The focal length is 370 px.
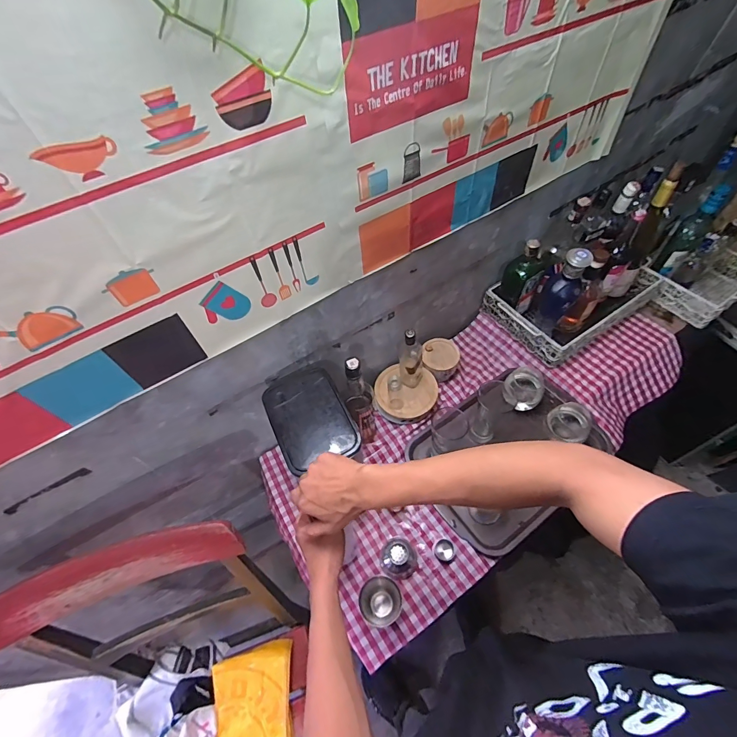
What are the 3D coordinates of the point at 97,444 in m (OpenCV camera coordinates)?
(-0.438, 0.122, 0.596)

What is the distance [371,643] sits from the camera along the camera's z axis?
669 mm

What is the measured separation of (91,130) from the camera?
1.141 ft

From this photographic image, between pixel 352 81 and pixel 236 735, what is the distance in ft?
3.908

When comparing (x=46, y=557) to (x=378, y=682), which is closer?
(x=46, y=557)

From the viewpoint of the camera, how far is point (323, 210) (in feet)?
1.772

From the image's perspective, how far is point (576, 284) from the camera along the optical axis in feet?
2.658

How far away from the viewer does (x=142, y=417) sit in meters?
0.611

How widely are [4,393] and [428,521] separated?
718 millimetres

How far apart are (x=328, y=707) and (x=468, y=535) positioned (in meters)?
0.453

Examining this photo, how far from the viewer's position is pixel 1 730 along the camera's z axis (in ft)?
3.595

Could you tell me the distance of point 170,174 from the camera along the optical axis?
0.414 metres

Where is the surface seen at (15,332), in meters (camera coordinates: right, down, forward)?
(-0.404, -0.042, 0.423)

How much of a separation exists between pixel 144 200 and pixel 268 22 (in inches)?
8.78

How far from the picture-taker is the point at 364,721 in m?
0.367

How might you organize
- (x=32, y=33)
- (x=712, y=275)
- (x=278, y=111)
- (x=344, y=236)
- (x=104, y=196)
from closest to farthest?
(x=32, y=33), (x=104, y=196), (x=278, y=111), (x=344, y=236), (x=712, y=275)

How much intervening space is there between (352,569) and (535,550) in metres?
0.853

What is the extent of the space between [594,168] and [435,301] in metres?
0.502

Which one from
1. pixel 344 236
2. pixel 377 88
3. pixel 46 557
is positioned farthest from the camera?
pixel 46 557

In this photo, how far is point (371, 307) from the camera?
2.515ft

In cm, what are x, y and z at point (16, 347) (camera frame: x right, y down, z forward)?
(-41.0, -2.4, 43.1)

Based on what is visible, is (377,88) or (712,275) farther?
(712,275)

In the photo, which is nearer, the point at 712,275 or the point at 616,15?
the point at 616,15
